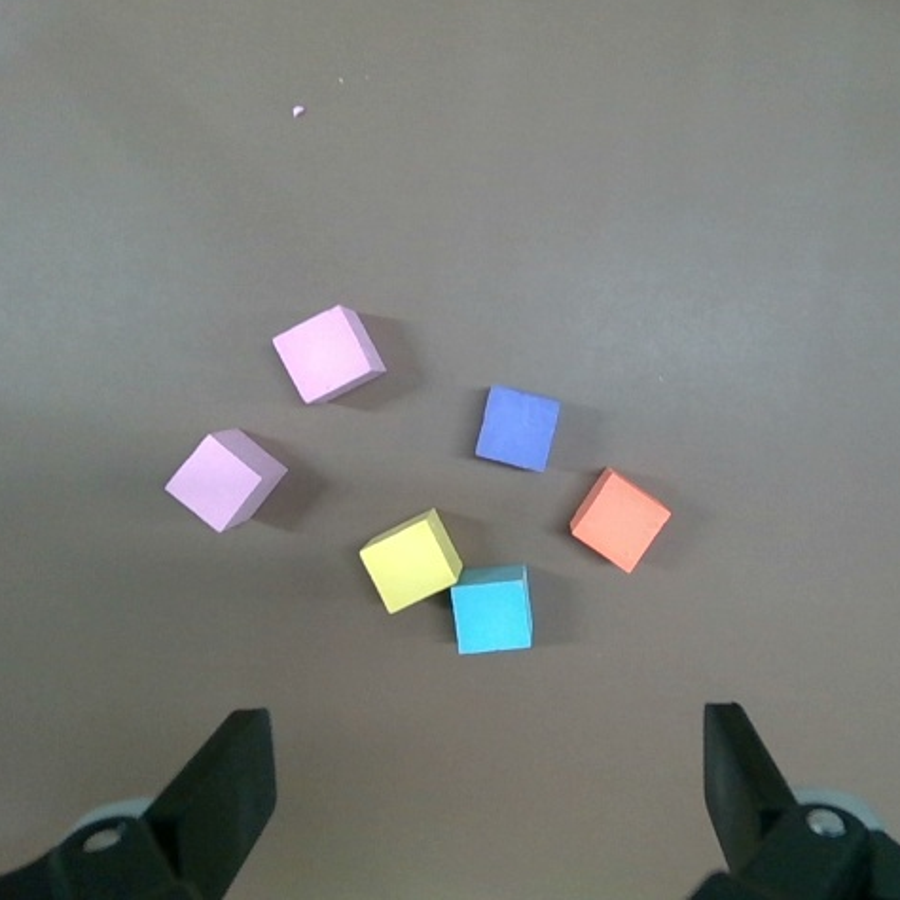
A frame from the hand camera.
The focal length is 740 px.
To carry something from the orange block at [620, 520] over to the pink block at [228, 474], which direction in the camera image does the arm travel, right or left? Format: JSON -> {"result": "left"}
If the photo were cut vertically halfway between the pink block at [228, 474] and the orange block at [620, 520], would the pink block at [228, 474] be on the left or right piece? Format: JSON -> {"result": "left"}
